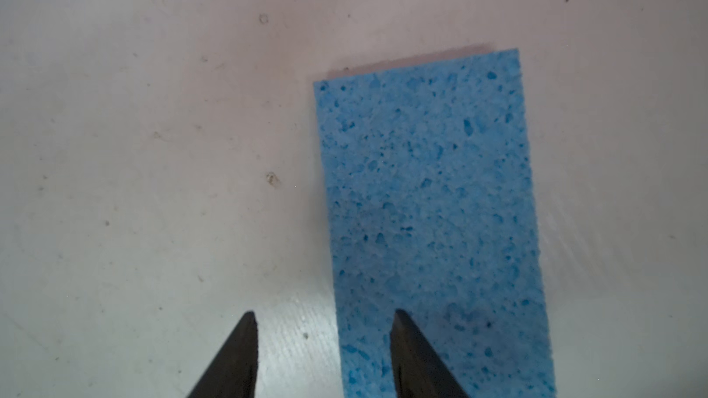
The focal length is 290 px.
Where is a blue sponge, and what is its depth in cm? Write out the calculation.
Pixel: (422, 132)
Edges: (331, 249), (536, 227)
Apparent span = sqrt((536 - 331)^2 + (249 - 227)^2) = 206 px
Physical span: about 7.4 cm
Distance from the camera = focal length * physical span / apparent span = 290 * 7.4 / 206 = 10.4 cm
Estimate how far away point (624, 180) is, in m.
0.113
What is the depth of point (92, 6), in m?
0.154
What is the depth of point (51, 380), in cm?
15.8
